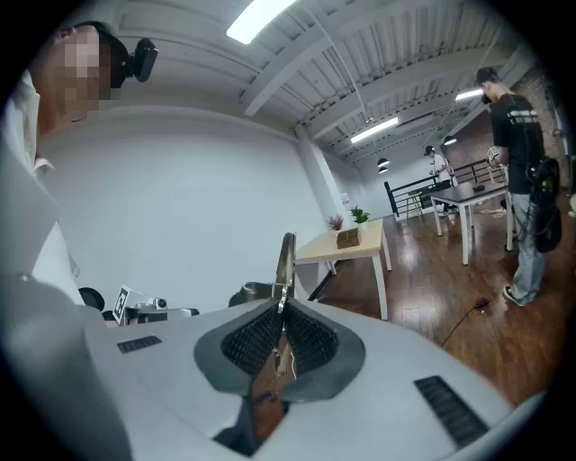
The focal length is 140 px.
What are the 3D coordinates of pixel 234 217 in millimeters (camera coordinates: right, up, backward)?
(-490, 136, -1234)

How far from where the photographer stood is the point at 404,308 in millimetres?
915

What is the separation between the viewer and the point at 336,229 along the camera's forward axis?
153.8 cm

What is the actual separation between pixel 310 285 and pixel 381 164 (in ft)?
16.790

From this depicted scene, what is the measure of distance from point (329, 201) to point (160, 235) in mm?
2457

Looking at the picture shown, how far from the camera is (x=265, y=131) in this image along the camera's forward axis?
180.5cm

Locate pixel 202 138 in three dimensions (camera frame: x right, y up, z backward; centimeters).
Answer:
(-87.4, 97.3, -111.3)

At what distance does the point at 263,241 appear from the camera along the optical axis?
141.0 centimetres

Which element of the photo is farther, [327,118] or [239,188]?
[327,118]

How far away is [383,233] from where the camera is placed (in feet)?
4.993

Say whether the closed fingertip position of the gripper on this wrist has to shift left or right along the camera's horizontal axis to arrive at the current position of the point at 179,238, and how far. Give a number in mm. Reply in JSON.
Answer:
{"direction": "left", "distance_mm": 792}

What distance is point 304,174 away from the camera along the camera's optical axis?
237.9cm

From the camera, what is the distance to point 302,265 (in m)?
1.755

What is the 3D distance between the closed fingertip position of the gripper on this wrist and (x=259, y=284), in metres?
0.029

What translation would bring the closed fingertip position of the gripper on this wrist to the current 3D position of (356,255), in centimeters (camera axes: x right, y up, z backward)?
(53.9, -12.4, -84.6)

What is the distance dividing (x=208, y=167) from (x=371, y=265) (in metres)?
2.538

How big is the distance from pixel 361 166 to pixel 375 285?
550.4 cm

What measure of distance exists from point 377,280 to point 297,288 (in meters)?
0.943

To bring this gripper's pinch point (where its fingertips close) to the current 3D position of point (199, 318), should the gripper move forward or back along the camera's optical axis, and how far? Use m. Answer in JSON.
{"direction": "back", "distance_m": 0.036}

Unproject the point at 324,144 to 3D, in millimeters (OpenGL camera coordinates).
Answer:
(1127, 2584, -3542)

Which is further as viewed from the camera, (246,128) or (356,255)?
(246,128)

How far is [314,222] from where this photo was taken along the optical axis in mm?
2214

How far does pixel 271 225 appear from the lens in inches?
60.49

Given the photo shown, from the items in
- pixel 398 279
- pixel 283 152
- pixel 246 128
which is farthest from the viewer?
pixel 283 152

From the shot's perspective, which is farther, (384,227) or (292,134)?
(384,227)

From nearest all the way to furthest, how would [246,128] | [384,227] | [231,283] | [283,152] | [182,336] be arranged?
[182,336]
[231,283]
[246,128]
[283,152]
[384,227]

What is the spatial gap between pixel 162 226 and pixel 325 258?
1320mm
